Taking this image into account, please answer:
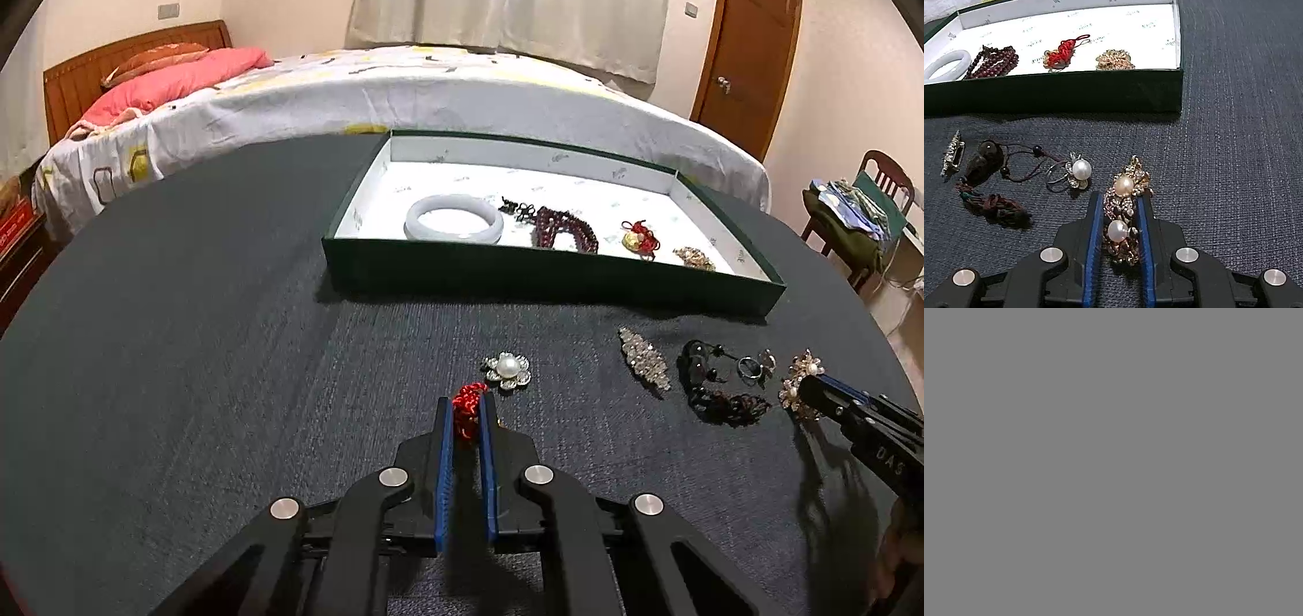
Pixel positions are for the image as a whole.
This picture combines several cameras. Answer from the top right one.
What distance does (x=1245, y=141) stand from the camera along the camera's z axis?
164mm

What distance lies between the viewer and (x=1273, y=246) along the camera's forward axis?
0.389ft

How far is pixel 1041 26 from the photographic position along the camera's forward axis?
0.319 meters

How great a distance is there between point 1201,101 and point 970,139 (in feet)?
0.566

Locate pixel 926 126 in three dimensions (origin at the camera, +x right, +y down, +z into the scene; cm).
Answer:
(-17.1, -2.2, 21.8)

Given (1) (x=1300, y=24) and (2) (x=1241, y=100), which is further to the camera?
(1) (x=1300, y=24)

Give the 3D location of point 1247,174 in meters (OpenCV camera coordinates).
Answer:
(0.075, 0.013, 0.148)

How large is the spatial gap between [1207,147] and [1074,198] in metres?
0.083

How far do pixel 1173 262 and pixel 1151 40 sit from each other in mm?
225

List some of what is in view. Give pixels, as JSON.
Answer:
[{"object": "pearl ring", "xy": [1074, 172]}]

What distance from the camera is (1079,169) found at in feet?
0.494

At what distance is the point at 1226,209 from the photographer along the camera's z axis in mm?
137

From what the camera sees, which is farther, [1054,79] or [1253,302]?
[1054,79]

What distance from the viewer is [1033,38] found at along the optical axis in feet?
0.979

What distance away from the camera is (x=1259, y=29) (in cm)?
26.5

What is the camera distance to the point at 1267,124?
16.9 centimetres

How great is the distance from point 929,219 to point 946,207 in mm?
16

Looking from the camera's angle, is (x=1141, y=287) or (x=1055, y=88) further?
(x=1055, y=88)
